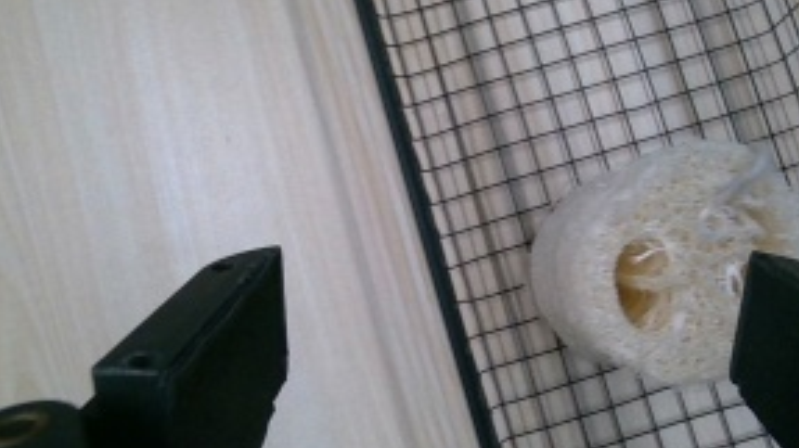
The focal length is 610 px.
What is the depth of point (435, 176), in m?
0.24
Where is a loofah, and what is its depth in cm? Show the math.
Position in the image: (650, 237)
Edge pixels: (588, 351), (758, 156)
Size in the image = sqrt((758 - 588)**2 + (351 - 156)**2) = 259 px
Real size ~ 6.3 cm
Distance = focal length * real size / size in the image = 610 * 6.3 / 259 = 14.8 cm
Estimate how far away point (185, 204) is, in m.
0.24
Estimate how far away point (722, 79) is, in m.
0.24
